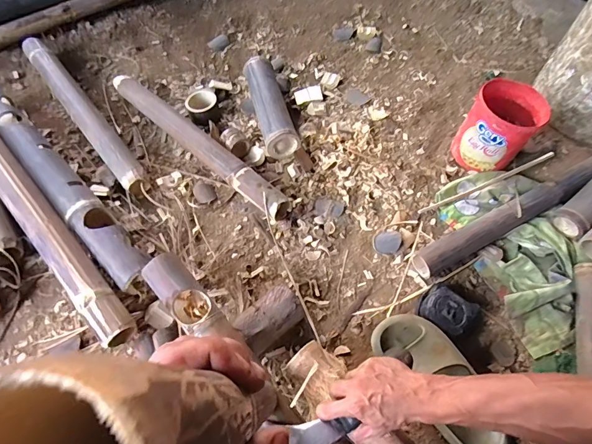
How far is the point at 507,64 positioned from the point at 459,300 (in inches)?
26.92

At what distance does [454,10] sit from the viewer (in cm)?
109.8

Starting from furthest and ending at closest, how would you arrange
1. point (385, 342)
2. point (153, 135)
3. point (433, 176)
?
point (153, 135) > point (433, 176) > point (385, 342)

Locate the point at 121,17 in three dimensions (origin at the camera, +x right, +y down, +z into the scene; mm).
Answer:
(-498, -588, 1122)

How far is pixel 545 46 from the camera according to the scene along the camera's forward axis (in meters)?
0.979

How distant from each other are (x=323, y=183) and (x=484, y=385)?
0.500m

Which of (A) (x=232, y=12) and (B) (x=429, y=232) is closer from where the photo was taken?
(B) (x=429, y=232)

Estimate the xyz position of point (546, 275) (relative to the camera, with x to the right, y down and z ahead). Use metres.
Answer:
(0.460, 0.098, 0.666)

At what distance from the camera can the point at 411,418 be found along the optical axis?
0.446 meters

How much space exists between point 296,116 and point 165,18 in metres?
0.544

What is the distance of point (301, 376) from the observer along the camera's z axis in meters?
0.571

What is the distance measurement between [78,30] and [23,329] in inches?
33.50

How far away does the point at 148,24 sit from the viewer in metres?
1.106

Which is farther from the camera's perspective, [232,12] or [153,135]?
[232,12]

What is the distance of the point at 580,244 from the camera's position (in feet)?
2.199

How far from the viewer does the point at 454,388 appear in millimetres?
430

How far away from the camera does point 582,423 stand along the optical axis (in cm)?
34.4

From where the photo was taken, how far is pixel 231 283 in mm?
702

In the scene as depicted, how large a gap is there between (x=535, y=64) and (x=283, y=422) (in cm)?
103.1

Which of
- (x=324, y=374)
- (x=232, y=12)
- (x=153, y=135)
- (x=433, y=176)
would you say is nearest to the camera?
(x=324, y=374)

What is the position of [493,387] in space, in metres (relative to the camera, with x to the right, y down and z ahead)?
(0.221, 0.185, 0.409)

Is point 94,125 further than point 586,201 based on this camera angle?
Yes

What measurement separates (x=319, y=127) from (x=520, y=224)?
1.560 ft
